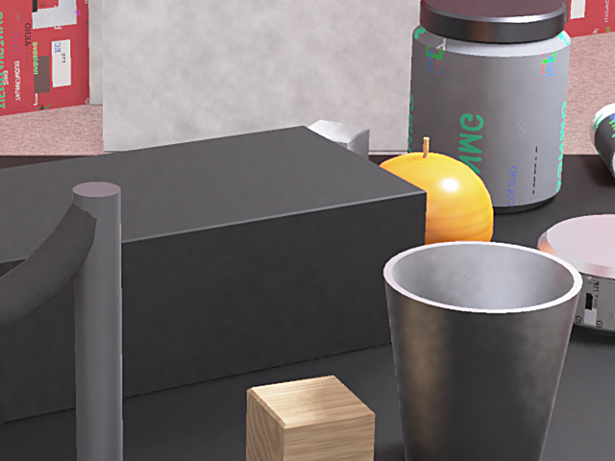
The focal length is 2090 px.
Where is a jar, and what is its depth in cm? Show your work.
Position in the image: (493, 93)
Edge pixels: (409, 101), (565, 108)
Size in pixels = √((565 − 409)² + (108 − 101)²) = 156 px
Physical size ≈ 8.6 cm
Depth = focal length × physical size ÷ size in pixels = 2090 × 8.6 ÷ 156 = 115.2 cm
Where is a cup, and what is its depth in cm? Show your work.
Position in the image: (479, 355)
Edge pixels: (393, 351), (565, 351)
Size in pixels = 565 − 393 = 172 px
Physical size ≈ 6.8 cm
Depth = focal length × physical size ÷ size in pixels = 2090 × 6.8 ÷ 172 = 82.6 cm
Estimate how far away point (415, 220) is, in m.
0.965
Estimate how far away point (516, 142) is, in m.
1.141
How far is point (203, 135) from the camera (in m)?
4.067
